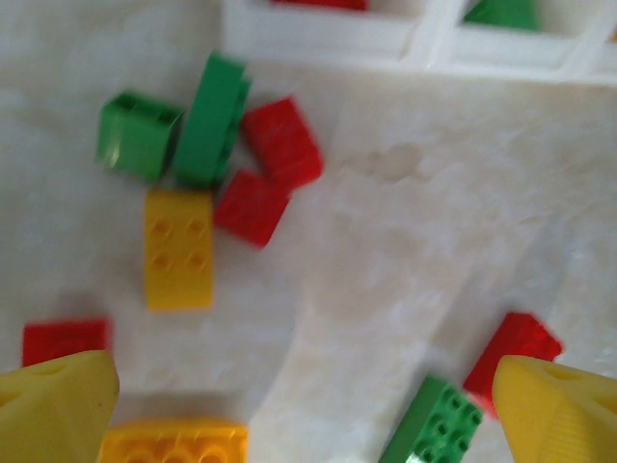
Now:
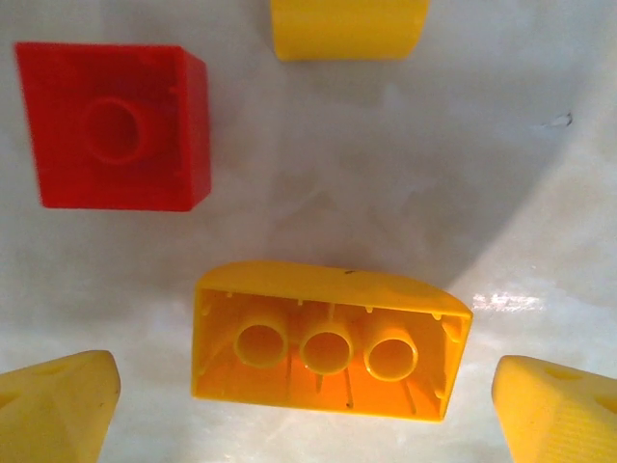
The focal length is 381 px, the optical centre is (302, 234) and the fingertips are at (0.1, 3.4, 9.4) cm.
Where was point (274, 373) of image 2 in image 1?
out of view
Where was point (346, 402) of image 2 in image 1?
out of view
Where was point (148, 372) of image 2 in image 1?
out of view
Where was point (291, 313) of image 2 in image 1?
[155, 448]
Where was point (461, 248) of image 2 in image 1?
[252, 397]
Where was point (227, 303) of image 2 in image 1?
[118, 448]
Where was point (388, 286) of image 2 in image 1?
[207, 424]
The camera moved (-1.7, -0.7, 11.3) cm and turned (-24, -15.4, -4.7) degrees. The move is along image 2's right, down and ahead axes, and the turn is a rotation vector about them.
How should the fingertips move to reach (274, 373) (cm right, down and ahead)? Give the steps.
Same point in image 1: out of view, so can't triangulate
Depth by eye ≈ 9.8 cm
Right of the camera = (x - centre x) * depth / focal length = (274 - 302) * 9.8 / 381 = -0.7 cm
Down from the camera = (y - centre y) * depth / focal length = (373 - 234) * 9.8 / 381 = 3.6 cm
From the fingertips = (right, down, depth) - fingertips = (-0.7, 3.6, 9.8) - (0.1, 3.4, 9.4) = (-0.8, 0.2, 0.4) cm
If I closed now, would that point be between the fingertips? yes
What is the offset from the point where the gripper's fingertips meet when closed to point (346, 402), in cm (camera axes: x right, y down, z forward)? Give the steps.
Same point in image 1: out of view, so can't triangulate
Depth by eye ≈ 9.5 cm
Right of the camera = (x - centre x) * depth / focal length = (346 - 302) * 9.5 / 381 = 1.1 cm
Down from the camera = (y - centre y) * depth / focal length = (402 - 234) * 9.5 / 381 = 4.2 cm
From the fingertips = (right, down, depth) - fingertips = (1.1, 4.2, 9.5) - (0.1, 3.4, 9.4) = (1.0, 0.8, 0.1) cm
If I closed now, would that point be between the fingertips? yes
